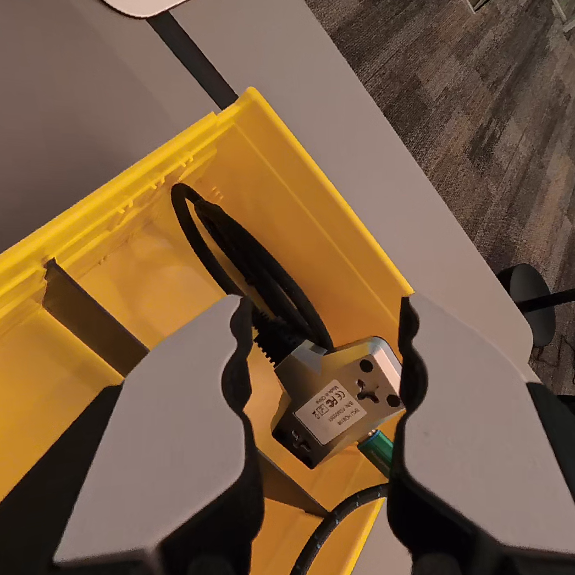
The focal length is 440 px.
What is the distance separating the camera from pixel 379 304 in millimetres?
312

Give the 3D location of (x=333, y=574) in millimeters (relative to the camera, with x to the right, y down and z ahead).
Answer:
(26, 150, 218)

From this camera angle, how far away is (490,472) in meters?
0.068

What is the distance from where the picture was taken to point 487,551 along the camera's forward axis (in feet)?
0.188

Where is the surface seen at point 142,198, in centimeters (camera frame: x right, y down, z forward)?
(-7.5, -4.6, 25.1)

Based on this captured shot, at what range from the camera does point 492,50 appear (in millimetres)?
2341

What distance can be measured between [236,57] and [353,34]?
5.025ft

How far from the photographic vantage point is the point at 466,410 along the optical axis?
0.265 feet

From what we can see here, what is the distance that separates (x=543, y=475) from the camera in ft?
0.219

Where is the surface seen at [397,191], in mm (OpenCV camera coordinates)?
(122, -102, 475)

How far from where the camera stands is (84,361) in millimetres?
271

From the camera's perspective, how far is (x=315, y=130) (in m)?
0.431

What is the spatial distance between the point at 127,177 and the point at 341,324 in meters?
0.193

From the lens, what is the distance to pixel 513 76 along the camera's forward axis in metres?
2.432
